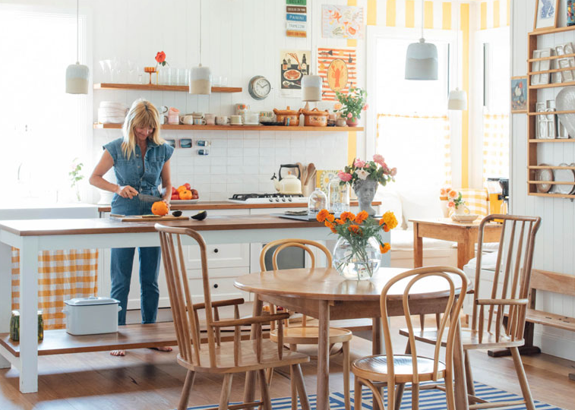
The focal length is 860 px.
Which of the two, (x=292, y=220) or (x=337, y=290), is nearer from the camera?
(x=337, y=290)

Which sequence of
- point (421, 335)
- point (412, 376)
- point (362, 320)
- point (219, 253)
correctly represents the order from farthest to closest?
point (219, 253) > point (362, 320) > point (421, 335) > point (412, 376)

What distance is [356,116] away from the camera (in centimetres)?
773

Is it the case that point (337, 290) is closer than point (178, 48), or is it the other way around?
point (337, 290)

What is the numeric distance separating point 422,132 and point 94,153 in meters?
3.29

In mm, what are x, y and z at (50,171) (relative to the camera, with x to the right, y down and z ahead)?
(-1869, -266, 6825)

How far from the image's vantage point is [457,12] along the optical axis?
8.44 meters

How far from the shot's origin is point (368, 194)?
5008 mm

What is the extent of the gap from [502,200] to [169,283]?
4.64 m

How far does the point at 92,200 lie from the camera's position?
690cm

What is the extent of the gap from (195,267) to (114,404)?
250 centimetres

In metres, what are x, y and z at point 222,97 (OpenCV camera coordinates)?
(-0.56, -0.91, 7.37)

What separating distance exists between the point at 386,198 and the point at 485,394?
149 inches

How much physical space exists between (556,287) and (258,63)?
134 inches

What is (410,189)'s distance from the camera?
8.23 meters

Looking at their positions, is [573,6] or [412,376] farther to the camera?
[573,6]

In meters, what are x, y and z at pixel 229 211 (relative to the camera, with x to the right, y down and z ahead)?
(-0.46, 0.05, 6.78)

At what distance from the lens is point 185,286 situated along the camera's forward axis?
327 cm

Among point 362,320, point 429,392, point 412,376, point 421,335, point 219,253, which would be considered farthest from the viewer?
point 219,253

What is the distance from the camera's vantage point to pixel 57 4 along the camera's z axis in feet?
22.0

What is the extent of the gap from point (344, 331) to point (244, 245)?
2.77m

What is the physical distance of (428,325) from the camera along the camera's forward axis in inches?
252

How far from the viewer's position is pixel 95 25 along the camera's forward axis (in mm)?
6854
